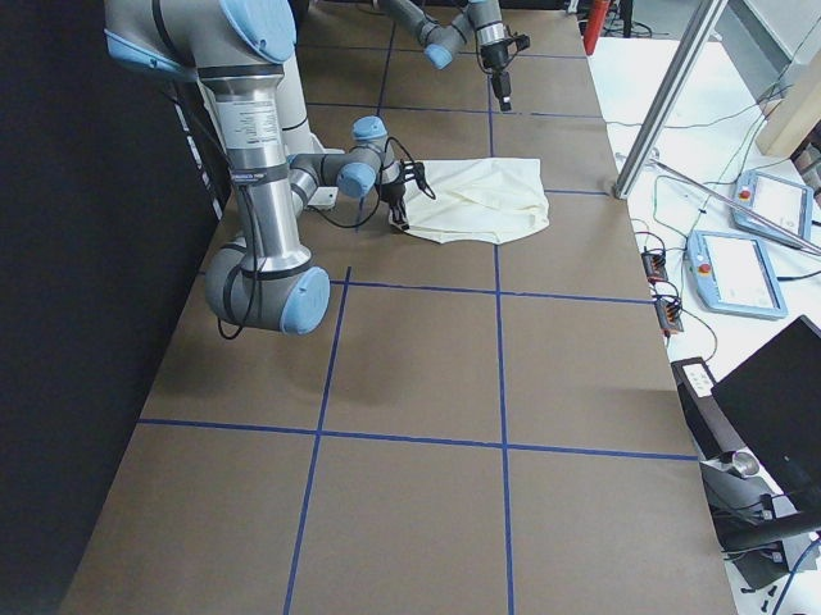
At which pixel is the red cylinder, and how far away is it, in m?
(595, 21), 2.010 m
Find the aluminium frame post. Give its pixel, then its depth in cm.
(704, 22), 101.4 cm
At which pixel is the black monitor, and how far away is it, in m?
(774, 395), 0.864 m
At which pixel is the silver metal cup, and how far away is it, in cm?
(745, 464), 106.2 cm
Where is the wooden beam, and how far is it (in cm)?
(789, 121), 161.3 cm
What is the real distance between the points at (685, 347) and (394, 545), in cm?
90.9
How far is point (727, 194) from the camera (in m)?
1.591
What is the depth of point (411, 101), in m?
1.740
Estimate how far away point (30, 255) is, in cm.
75.9
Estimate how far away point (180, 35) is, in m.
0.613
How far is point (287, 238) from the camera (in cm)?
74.8
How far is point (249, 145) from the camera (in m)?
0.671
